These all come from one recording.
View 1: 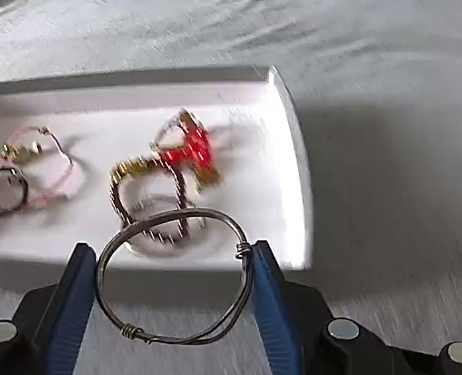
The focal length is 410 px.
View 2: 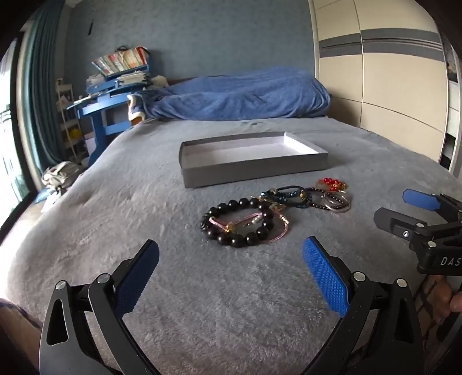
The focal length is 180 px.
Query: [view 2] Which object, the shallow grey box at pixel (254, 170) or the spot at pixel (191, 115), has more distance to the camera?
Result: the spot at pixel (191, 115)
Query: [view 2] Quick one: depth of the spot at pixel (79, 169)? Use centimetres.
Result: about 129.5 cm
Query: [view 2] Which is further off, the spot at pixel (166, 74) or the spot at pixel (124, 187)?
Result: the spot at pixel (166, 74)
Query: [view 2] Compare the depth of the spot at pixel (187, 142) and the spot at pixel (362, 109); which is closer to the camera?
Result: the spot at pixel (187, 142)
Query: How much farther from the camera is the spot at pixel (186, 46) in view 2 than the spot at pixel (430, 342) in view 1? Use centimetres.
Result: 119.2 cm
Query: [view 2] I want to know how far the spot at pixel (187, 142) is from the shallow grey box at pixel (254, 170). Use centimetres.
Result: about 21.9 cm
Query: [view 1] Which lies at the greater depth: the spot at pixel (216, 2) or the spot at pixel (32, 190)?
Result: the spot at pixel (216, 2)
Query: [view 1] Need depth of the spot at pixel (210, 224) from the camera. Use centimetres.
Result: about 23.7 cm
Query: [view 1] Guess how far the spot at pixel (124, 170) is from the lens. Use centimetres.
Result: about 26.8 cm
